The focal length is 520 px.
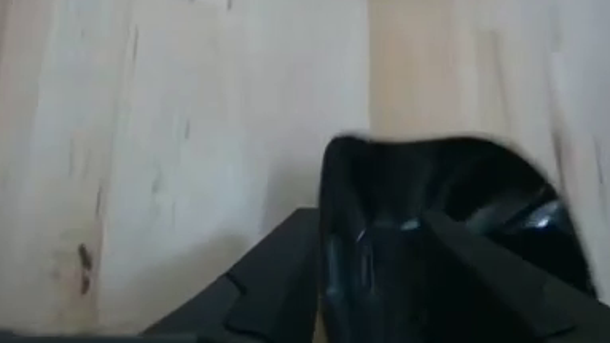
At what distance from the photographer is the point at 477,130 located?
0.567ft

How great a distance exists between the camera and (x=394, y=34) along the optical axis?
16.6cm

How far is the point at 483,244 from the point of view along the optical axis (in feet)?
0.285

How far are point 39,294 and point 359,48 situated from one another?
108 millimetres

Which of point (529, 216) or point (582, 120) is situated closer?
point (529, 216)

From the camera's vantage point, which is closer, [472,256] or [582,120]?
[472,256]

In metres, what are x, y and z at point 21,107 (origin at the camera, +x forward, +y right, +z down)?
(0.119, -0.065, -0.015)

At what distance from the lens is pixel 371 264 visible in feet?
0.408

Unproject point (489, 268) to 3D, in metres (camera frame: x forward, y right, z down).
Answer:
(0.077, 0.027, 0.014)

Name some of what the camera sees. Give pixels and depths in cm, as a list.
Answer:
- dark plate (379, 195): 12.9 cm

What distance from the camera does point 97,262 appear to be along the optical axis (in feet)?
0.393

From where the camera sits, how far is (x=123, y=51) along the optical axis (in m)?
0.130

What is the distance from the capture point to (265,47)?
0.479ft

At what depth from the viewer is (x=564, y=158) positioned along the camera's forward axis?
0.616ft

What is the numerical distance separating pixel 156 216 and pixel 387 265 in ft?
0.187

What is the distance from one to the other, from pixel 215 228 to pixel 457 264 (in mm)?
68
